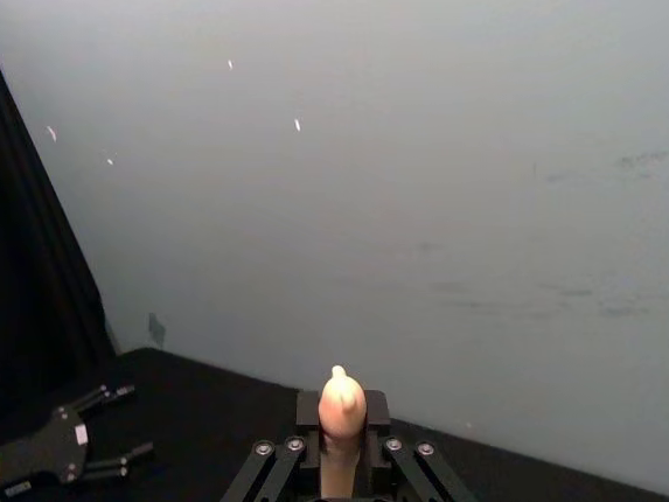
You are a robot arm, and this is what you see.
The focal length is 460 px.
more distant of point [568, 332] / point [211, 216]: point [211, 216]
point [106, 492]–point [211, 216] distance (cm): 36.8
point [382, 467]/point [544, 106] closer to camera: point [382, 467]
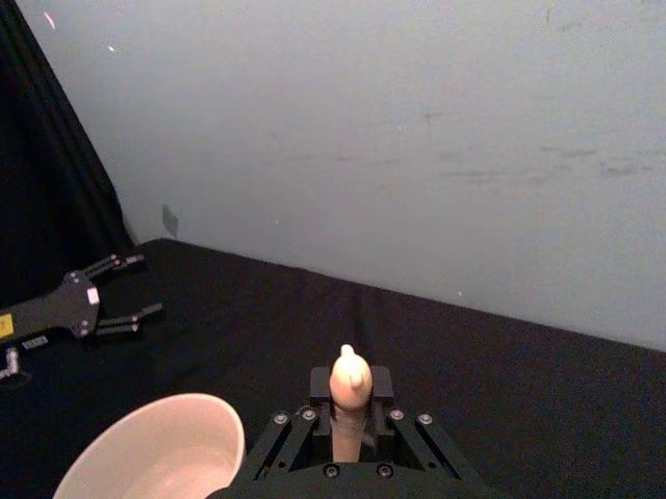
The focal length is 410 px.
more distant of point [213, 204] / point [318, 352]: point [213, 204]
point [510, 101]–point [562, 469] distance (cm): 29.1
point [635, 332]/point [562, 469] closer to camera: point [562, 469]
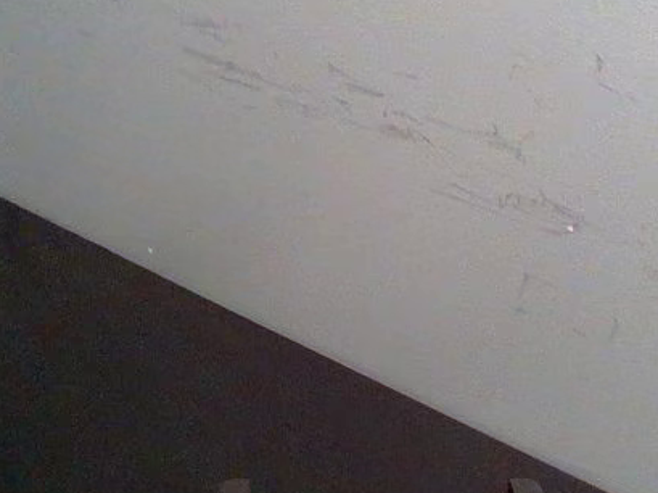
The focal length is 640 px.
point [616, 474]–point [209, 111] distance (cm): 36.7
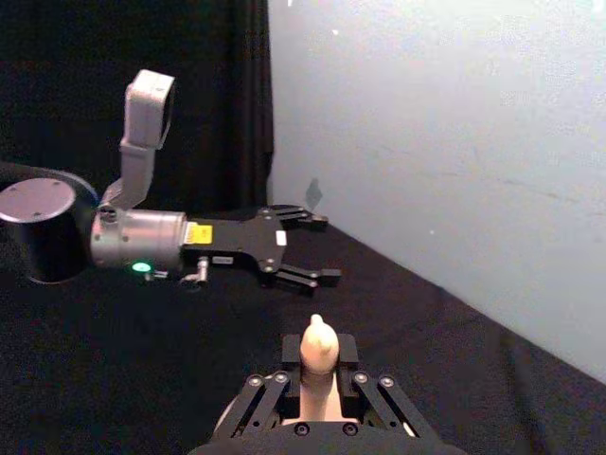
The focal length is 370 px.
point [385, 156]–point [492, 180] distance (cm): 19.5
